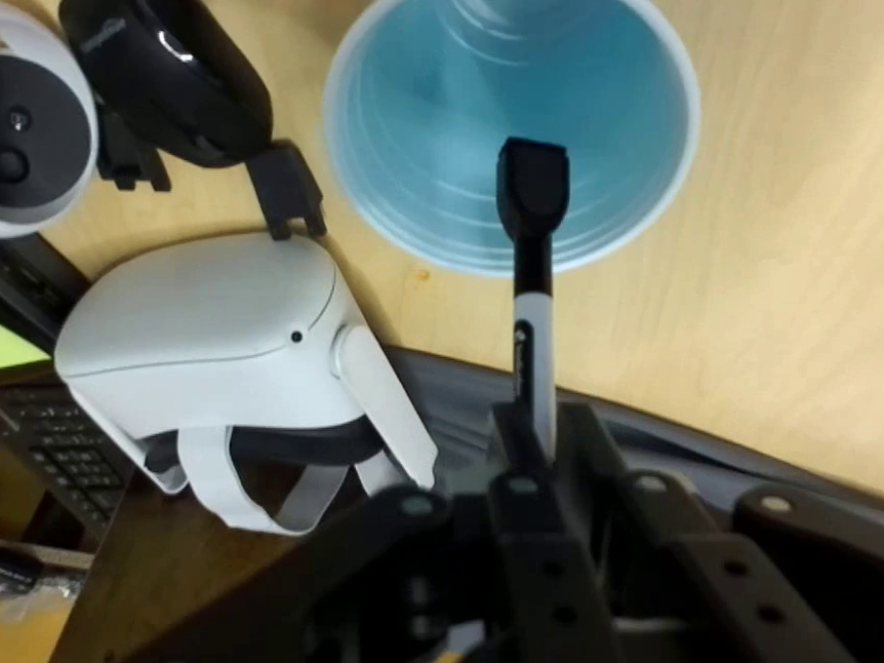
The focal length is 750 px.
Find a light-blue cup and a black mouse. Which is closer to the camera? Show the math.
Light-blue cup: pixel (458, 73), depth ≈ 25.5 cm
Black mouse: pixel (171, 73), depth ≈ 29.1 cm
Depths: 25.5 < 29.1
Closer to the camera: light-blue cup
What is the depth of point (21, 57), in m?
0.31
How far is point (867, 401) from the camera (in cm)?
42.4
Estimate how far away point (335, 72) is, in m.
0.18
